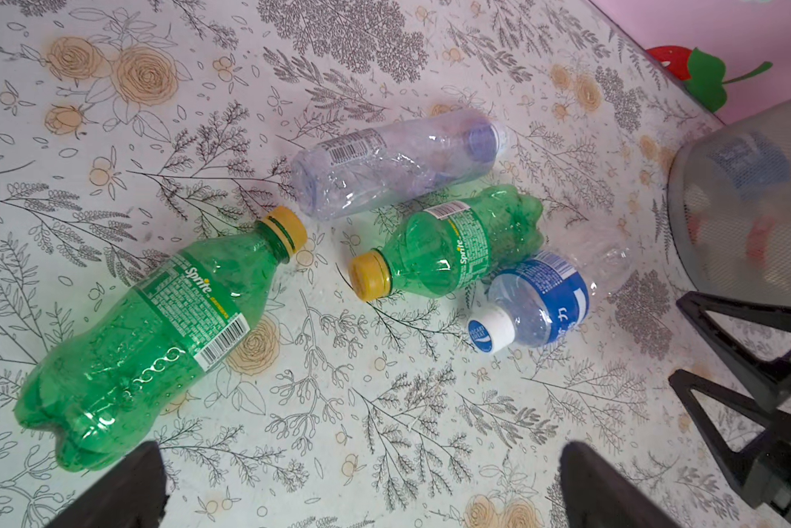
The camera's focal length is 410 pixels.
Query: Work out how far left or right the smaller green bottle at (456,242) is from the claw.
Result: 6.6 cm to the right, more or less.
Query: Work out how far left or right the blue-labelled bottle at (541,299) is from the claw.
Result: 13.4 cm to the right, more or less.
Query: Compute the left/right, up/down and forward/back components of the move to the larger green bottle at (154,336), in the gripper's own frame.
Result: The gripper should go 10.3 cm to the left, 4.6 cm down and 9.9 cm forward.
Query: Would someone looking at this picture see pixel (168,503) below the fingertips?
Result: Yes.
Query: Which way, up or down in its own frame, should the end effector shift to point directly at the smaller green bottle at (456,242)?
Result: You'd move down.
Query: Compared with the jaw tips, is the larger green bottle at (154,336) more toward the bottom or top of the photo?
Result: The larger green bottle at (154,336) is closer to the top edge than the jaw tips.
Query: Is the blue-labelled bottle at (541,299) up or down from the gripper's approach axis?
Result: Shift down.
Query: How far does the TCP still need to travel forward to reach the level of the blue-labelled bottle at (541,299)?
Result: 18.7 cm.
